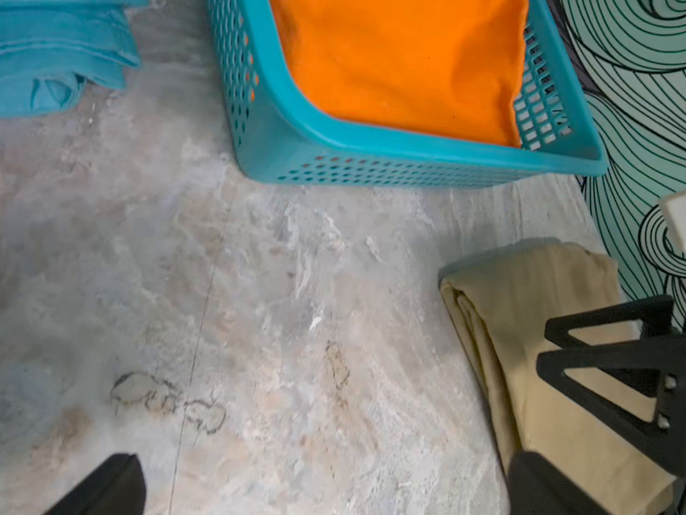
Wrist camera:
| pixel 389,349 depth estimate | 27.9 centimeters |
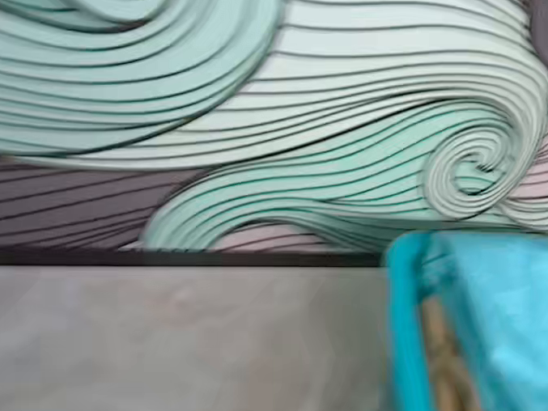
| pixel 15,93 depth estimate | 40.2 centimeters |
